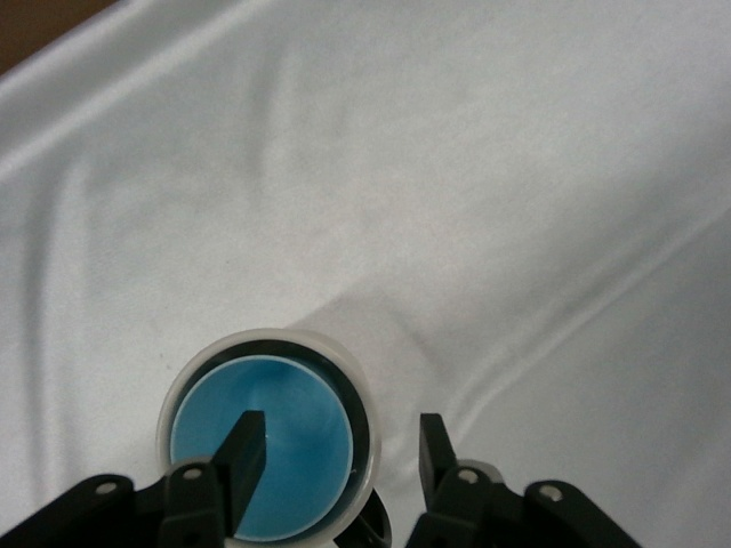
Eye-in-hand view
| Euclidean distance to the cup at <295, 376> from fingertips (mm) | 41 |
